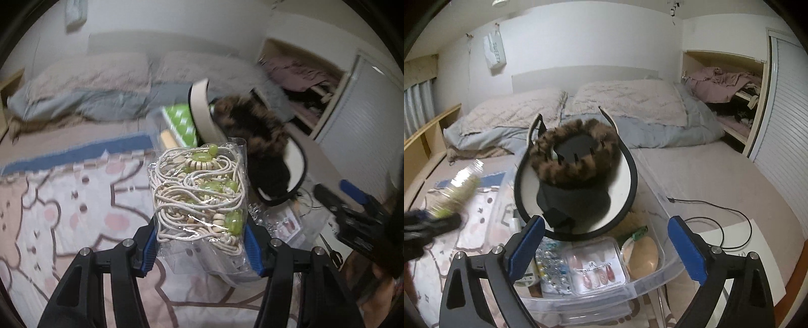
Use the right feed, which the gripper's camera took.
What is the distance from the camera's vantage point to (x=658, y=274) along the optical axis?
0.400 feet

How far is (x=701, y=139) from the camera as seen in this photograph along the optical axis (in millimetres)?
717

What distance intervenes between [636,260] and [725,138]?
3.225 ft

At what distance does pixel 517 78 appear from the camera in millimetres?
772

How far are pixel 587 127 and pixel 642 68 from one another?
3.308 feet

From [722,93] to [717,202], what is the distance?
70.2 cm

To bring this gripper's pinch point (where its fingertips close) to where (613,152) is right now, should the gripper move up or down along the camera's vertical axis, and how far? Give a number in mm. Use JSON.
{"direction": "up", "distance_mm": 64}

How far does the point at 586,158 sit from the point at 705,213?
429 mm

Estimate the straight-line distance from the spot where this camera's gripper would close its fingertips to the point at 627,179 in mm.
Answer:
65

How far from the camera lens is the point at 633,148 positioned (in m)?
0.70

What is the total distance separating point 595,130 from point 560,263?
0.643ft

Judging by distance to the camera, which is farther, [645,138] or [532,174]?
[645,138]

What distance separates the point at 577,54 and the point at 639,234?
3.479 feet

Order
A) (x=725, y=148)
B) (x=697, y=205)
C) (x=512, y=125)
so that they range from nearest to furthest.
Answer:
(x=697, y=205) → (x=512, y=125) → (x=725, y=148)

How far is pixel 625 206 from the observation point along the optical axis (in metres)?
0.17

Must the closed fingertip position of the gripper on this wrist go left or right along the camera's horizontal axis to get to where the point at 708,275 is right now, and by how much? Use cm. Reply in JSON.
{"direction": "right", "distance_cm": 4.4}

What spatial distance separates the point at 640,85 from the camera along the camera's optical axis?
786 mm

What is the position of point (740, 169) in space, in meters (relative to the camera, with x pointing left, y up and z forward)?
(-0.634, 0.021, 0.545)

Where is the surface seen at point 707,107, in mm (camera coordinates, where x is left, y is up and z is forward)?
(-609, 406, 752)

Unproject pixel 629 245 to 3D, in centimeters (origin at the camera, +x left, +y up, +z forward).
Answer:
(-2.7, -9.0, 18.1)

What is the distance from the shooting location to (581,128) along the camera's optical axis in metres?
0.25

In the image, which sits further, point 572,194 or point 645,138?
point 645,138

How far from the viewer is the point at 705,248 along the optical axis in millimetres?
64

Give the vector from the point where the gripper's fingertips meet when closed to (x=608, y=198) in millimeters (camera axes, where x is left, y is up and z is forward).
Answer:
(0, 7, 56)

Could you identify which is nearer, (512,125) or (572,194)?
(572,194)

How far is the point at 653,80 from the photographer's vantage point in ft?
2.70

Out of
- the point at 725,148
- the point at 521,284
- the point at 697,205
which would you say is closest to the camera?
the point at 521,284
